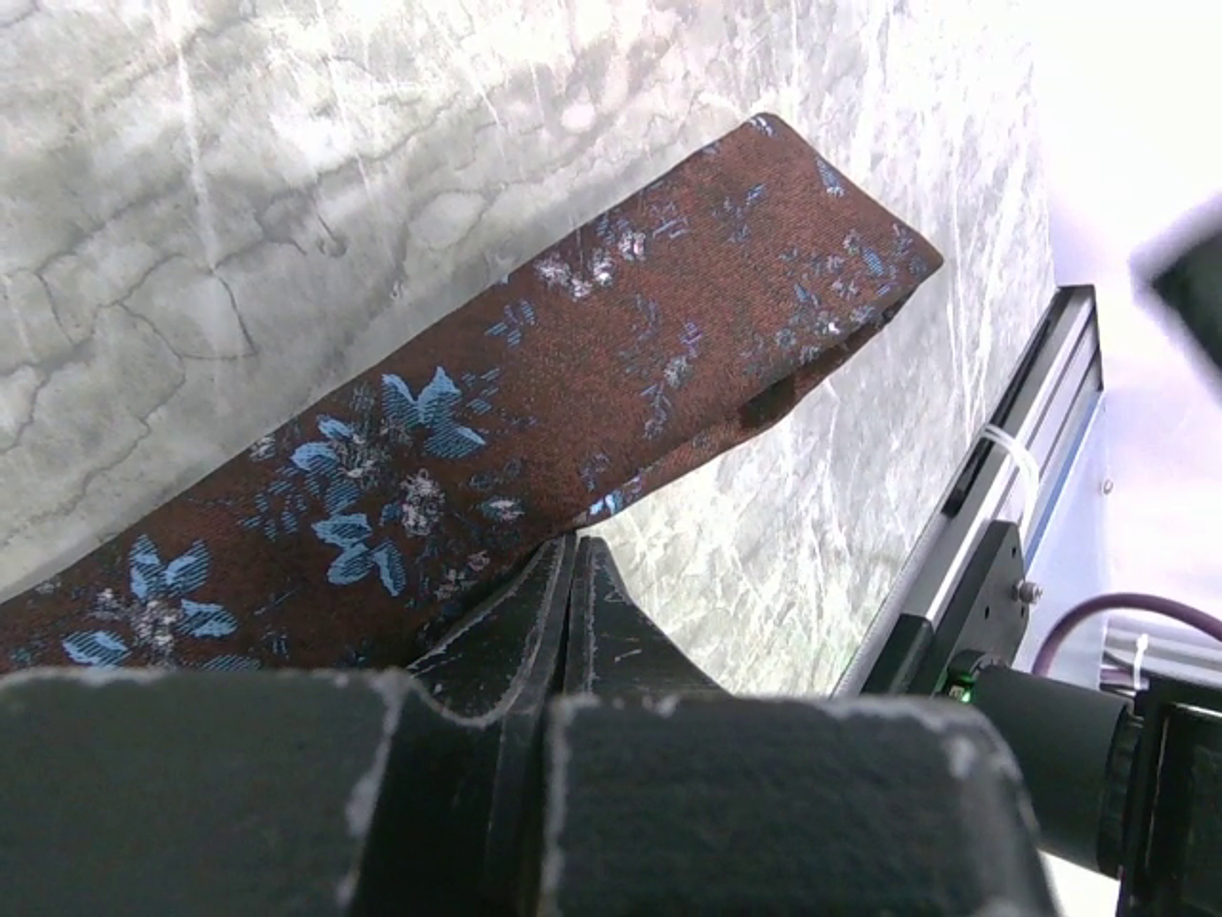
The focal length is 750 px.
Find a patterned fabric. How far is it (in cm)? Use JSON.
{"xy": [669, 329], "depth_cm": 12.8}
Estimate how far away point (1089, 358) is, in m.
0.45
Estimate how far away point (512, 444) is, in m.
0.12
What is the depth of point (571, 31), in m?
0.14
